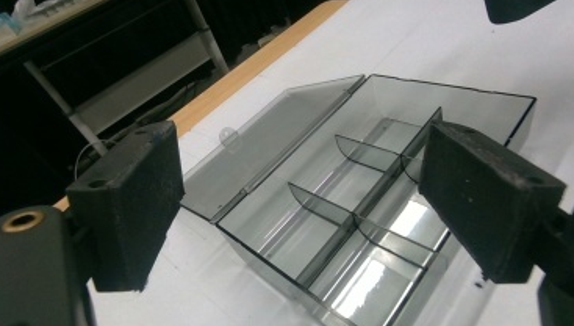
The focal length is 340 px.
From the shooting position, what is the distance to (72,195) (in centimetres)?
7.0

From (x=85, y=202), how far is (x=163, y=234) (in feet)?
0.092

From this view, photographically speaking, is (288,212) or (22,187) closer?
(288,212)

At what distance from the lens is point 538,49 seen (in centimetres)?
32.0

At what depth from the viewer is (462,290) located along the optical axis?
186 millimetres

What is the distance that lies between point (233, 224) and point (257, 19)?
223.5 centimetres

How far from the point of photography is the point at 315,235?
0.790 ft

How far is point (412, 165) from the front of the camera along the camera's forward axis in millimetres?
248

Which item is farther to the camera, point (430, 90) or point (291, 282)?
point (430, 90)

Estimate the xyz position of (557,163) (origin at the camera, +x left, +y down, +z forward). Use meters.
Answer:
(-0.180, 0.001, 0.225)

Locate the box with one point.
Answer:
(376,212)

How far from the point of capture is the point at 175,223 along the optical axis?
29.5cm

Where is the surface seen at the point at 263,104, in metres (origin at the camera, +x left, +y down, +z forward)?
(0.028, -0.069, 0.400)

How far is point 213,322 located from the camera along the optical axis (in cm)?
21.6

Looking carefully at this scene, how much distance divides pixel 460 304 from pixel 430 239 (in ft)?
0.140

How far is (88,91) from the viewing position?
57.36 inches

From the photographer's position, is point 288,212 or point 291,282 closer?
point 291,282

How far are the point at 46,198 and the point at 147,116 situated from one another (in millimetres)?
733
